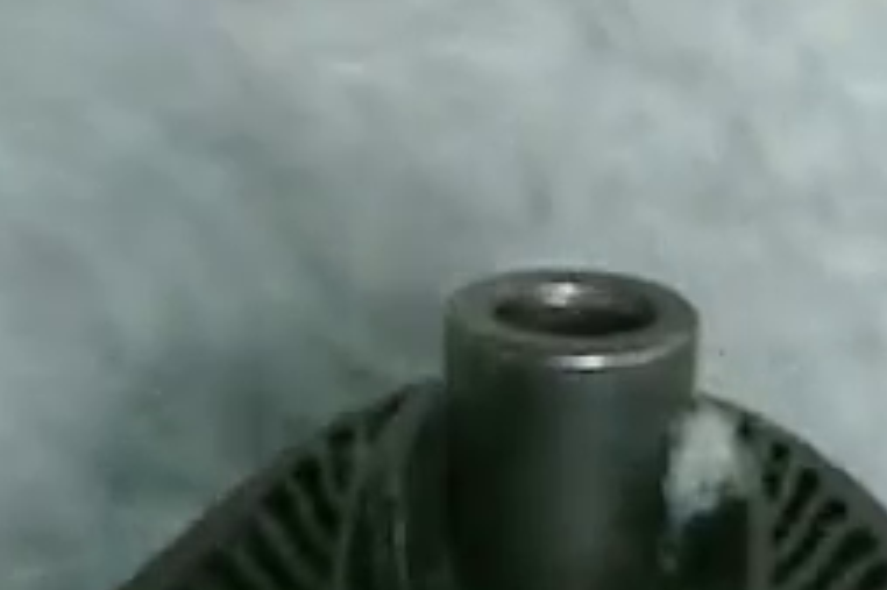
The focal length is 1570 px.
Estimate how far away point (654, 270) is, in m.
0.20
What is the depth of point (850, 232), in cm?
20.8
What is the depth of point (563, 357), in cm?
11.0
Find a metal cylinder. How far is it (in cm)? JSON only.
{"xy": [574, 368], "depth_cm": 10.9}
